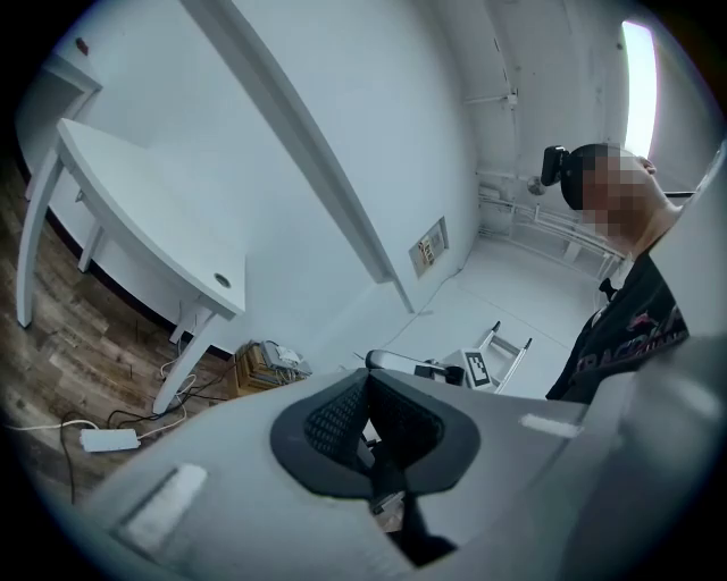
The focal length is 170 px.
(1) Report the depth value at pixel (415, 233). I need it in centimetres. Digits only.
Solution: 135.7
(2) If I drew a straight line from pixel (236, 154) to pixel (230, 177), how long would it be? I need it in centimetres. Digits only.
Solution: 11.9
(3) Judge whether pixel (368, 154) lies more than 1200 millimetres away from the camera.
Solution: No.
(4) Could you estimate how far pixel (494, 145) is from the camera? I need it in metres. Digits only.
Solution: 1.193
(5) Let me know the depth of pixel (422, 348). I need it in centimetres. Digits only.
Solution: 168.6
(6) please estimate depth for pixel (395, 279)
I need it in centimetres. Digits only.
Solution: 153.4
